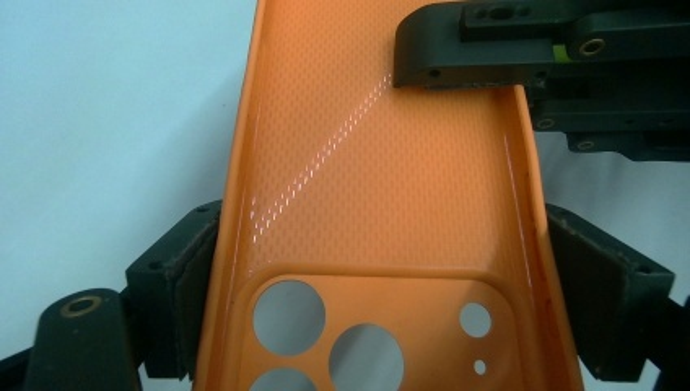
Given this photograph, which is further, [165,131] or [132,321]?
[165,131]

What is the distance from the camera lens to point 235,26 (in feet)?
0.678

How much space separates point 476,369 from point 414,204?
39 millimetres

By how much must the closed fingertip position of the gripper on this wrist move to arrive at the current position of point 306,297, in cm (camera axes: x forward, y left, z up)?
(4.7, 2.7, -3.9)

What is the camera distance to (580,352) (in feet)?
0.231

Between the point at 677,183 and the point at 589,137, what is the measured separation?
139 mm

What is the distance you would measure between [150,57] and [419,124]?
0.573 ft

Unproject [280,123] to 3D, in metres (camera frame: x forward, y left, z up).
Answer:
(0.094, 0.017, 0.019)

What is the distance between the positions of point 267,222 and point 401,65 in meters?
0.054

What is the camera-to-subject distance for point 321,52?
101 millimetres

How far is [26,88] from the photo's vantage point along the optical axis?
187mm

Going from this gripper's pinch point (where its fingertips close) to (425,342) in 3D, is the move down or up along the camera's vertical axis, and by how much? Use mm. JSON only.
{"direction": "down", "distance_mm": 25}

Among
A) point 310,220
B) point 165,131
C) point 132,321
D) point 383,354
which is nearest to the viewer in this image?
point 132,321

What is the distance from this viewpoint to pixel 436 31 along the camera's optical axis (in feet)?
0.275

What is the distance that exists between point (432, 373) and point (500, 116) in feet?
0.225

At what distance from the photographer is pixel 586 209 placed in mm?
184

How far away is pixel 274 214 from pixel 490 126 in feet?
0.206

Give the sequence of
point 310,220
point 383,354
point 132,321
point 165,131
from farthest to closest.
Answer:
1. point 165,131
2. point 383,354
3. point 310,220
4. point 132,321

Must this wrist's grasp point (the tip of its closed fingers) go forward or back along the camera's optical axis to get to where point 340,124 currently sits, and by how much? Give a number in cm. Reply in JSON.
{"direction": "back", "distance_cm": 1.9}

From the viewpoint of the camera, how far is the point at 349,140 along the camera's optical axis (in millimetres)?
93

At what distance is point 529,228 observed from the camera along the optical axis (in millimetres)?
84

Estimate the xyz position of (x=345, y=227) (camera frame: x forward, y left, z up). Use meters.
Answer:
(0.086, 0.000, -0.008)

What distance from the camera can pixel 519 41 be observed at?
0.081m

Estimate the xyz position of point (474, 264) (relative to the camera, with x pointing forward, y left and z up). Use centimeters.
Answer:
(8.3, -3.0, -1.6)

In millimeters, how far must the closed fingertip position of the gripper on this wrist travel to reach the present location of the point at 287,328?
75

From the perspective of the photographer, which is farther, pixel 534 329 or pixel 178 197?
pixel 178 197
